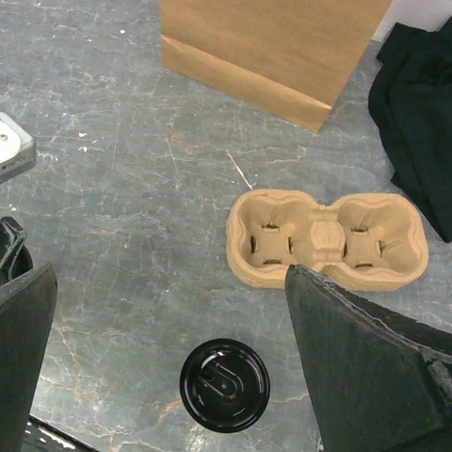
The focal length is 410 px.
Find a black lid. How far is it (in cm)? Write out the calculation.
Location: (224, 390)
Edge pixels: (180, 386), (269, 386)
Apparent size = 269 - 180 = 89 px
Physical size ≈ 8.9 cm
Depth = focal length × physical size / apparent size = 410 × 8.9 / 89 = 41.0 cm
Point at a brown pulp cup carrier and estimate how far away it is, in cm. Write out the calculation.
Location: (354, 239)
Edge pixels: (226, 237), (427, 243)
Apparent size = √((427 - 226)² + (243 - 237)²) = 201 px
Physical size ≈ 22.0 cm
Depth = focal length × physical size / apparent size = 410 × 22.0 / 201 = 44.9 cm
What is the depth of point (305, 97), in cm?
54.2
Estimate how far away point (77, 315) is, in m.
0.497
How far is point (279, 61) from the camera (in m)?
0.513
